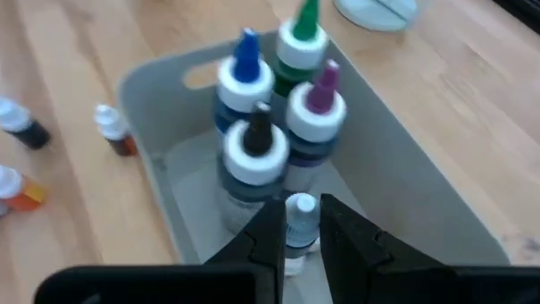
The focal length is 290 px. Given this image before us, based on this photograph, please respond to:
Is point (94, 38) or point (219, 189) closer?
point (219, 189)

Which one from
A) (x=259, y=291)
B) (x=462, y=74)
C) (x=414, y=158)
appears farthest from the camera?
(x=462, y=74)

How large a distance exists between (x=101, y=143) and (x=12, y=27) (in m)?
0.164

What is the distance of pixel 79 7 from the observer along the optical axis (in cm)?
29.9

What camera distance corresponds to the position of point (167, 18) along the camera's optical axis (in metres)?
0.306

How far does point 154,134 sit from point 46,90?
12.2 cm

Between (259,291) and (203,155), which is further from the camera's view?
(203,155)

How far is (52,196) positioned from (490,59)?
45.4 cm

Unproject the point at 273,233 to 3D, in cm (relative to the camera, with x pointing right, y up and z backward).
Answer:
(0.1, -2.1, -7.3)

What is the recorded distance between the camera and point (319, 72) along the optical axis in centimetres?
18.2

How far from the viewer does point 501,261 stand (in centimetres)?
13.5

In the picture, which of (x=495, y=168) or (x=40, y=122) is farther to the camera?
(x=495, y=168)

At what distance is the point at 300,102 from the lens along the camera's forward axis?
14.1 centimetres

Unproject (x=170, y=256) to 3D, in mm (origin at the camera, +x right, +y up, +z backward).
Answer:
(-66, -70, -193)

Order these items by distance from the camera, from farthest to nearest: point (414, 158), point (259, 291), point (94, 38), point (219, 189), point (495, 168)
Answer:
1. point (94, 38)
2. point (495, 168)
3. point (219, 189)
4. point (414, 158)
5. point (259, 291)

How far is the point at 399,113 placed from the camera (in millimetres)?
277

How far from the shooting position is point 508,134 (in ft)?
0.916

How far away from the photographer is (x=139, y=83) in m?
0.167

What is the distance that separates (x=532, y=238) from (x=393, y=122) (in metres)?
0.171

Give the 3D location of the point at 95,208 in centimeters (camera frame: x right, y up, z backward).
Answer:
(-12.3, -4.0, -20.2)

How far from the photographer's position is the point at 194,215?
0.208 m

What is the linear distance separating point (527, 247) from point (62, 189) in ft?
1.172

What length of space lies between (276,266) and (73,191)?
0.204m
